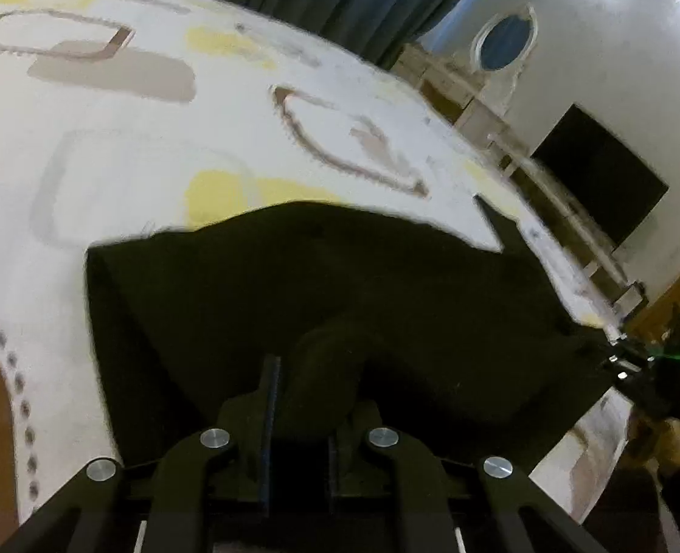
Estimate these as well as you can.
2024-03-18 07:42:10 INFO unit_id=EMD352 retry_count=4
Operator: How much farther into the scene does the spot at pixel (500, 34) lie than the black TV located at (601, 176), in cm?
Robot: roughly 75.5 cm
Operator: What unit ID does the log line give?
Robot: EMD352
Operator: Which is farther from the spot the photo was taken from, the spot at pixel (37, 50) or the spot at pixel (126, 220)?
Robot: the spot at pixel (37, 50)
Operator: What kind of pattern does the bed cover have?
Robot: It is white with loose rounded outlines and patches in brown, grey and yellow.
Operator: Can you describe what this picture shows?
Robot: A gripper is over a dark piece of fabric lying on a patterned bed cover, with a TV, a mirror and furniture along the wall behind.
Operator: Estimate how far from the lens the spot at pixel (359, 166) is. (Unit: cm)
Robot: roughly 47.1 cm
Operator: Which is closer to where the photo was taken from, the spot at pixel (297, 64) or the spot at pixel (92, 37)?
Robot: the spot at pixel (92, 37)
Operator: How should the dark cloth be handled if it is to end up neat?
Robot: Grip an edge, lift gently and smooth it flat.
